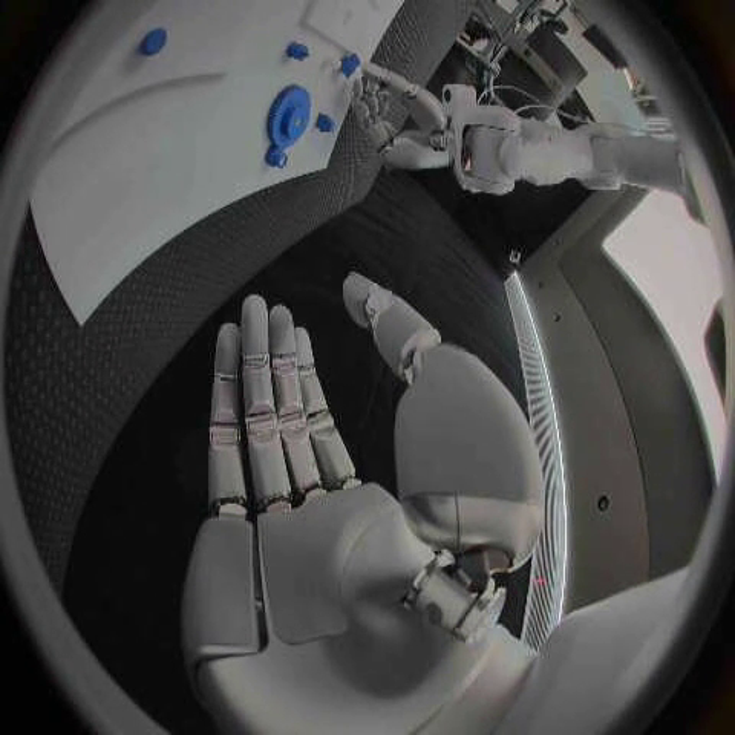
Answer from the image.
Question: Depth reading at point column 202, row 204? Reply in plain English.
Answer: From where the picture was taken, point column 202, row 204 is about 13.6 cm away.

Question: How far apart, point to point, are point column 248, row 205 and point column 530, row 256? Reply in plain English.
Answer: The actual distance between point column 248, row 205 and point column 530, row 256 is close to 333.0 cm.

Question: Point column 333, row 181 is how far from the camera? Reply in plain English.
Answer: The estimated depth of point column 333, row 181 from the camera is 37.0 cm.

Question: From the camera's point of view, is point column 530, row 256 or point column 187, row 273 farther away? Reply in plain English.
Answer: From the camera's viewpoint, the farther of point column 187, row 273 and point column 530, row 256 is point column 530, row 256.

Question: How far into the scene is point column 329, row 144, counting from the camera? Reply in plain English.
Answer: Point column 329, row 144 is at a depth of 26.3 cm.

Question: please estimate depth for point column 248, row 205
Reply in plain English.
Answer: Point column 248, row 205 appears at a camera distance of 20.4 cm.

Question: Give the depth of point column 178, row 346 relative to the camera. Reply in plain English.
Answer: Measured from the camera, point column 178, row 346 is 20.5 cm away.

